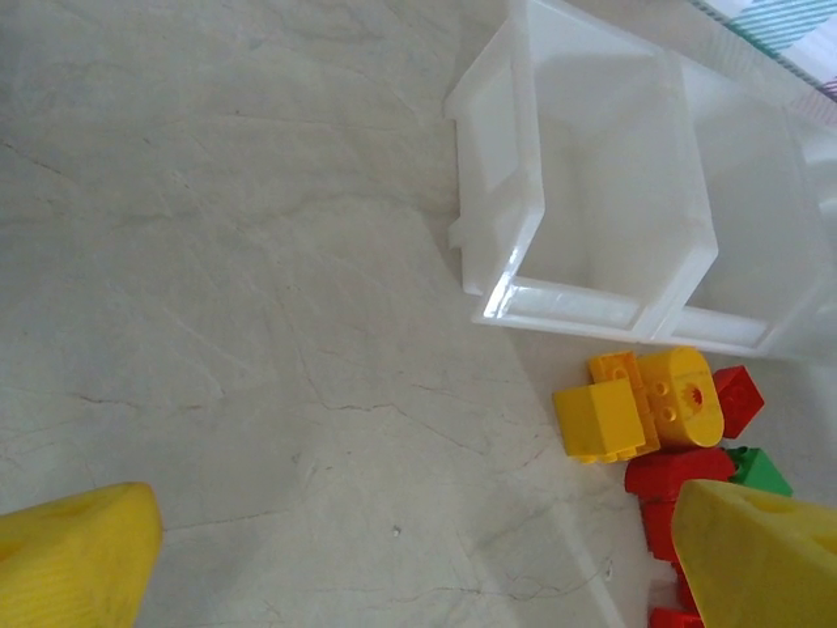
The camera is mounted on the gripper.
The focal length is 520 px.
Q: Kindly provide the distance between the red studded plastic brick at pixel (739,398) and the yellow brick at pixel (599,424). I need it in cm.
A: 14.3 cm or so.
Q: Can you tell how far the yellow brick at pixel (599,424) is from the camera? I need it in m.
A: The camera is 0.279 m from the yellow brick at pixel (599,424).
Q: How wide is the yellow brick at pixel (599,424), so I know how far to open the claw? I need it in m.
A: The yellow brick at pixel (599,424): about 0.043 m.
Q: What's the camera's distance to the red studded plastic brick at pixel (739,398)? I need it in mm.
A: About 351 mm from the camera.
